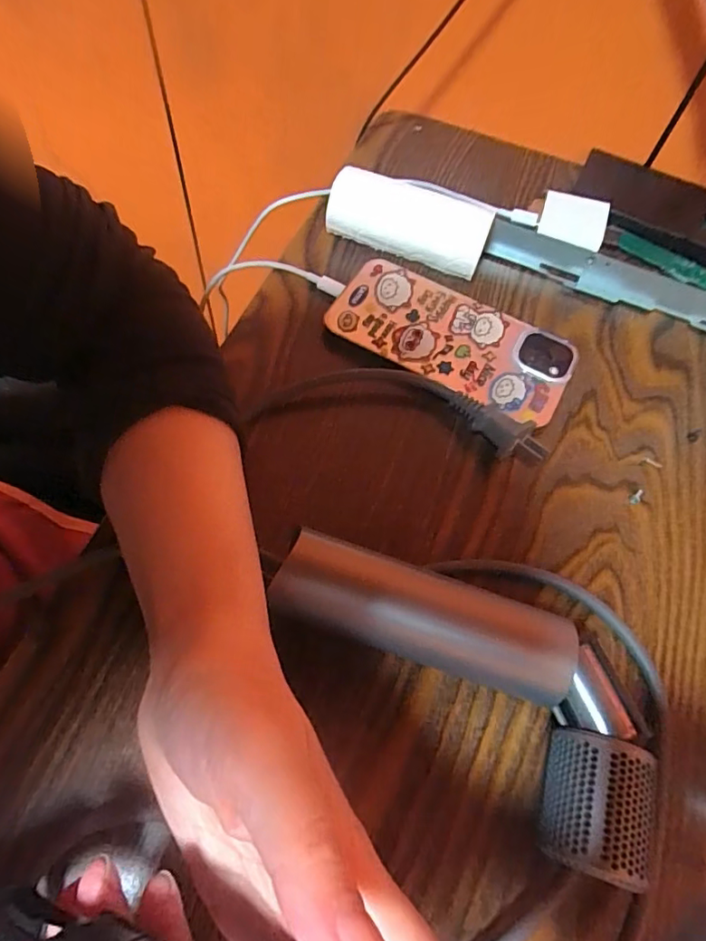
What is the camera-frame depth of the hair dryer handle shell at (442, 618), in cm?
22.9
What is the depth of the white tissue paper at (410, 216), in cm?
33.1
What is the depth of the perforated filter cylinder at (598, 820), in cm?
20.3
